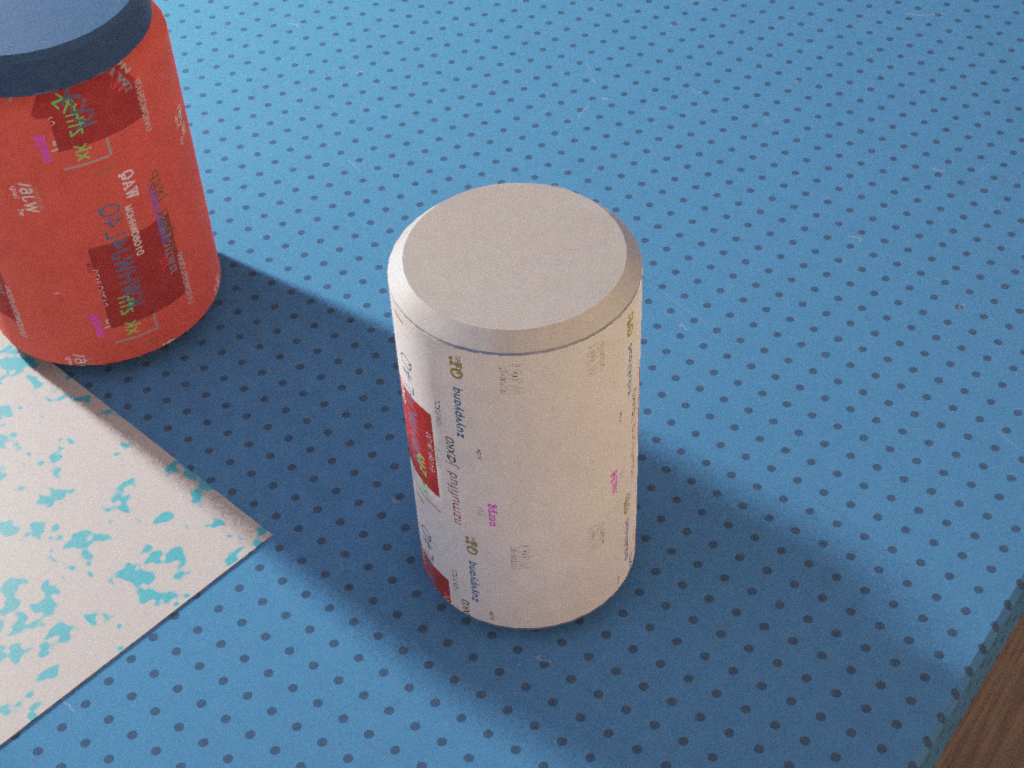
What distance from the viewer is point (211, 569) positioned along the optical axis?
19.68 inches

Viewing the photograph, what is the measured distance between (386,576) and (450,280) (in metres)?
0.125

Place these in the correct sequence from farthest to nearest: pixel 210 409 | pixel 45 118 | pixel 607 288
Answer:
pixel 210 409, pixel 45 118, pixel 607 288

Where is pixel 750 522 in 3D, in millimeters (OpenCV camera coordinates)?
(75, 44, 506)

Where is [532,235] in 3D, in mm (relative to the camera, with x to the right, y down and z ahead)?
(5, -39, 419)

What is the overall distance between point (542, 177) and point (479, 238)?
21.9 centimetres

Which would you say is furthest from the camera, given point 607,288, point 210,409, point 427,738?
point 210,409

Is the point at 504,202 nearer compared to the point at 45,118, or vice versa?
the point at 504,202

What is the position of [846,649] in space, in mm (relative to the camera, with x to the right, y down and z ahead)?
(98, 78, 471)

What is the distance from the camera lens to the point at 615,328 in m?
0.404

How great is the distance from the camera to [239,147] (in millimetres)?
654

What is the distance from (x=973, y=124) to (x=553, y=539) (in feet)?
0.993

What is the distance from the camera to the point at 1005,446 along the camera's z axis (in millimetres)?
524

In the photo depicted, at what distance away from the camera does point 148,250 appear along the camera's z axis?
0.535m

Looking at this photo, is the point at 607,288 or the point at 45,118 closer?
the point at 607,288

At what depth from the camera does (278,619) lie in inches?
19.15

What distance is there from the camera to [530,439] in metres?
0.416

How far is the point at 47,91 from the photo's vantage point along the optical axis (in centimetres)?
48.4

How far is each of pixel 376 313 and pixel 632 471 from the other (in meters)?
0.157

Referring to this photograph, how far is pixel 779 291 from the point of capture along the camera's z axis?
0.581 metres

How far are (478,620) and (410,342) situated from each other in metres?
0.106

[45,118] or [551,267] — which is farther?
[45,118]

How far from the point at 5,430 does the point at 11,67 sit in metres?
0.132
